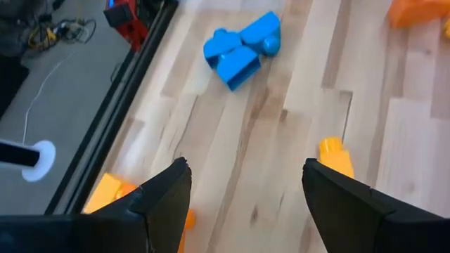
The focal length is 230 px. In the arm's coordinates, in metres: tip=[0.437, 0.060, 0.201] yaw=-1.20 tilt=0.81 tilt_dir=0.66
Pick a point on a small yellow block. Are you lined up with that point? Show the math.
Small yellow block: pixel (336, 156)
Going straight down, the gripper lands at: (280, 206)
Gap right in the picture ≈ 0.070 m
Gap up in the picture ≈ 0.050 m
Picture right, in the arm's axes = (cos(yaw), sin(yaw)) = (cos(-1.20), sin(-1.20)) = (0.362, -0.932)
Picture up, in the arm's axes = (-sin(yaw), cos(yaw)) = (0.932, 0.362)
Move = gap right × picture right + gap up × picture up = 0.070 × (0.362, -0.932) + 0.050 × (0.932, 0.362) = (0.072, -0.047) m
New position = tip + move = (0.437, 0.060) + (0.072, -0.047) = (0.509, 0.013) m
Length of the move = √(0.072² + (-0.047)²) = 0.086 m
Lined up (within 0.02 m)? 0.086 ≥ 0.02, so no
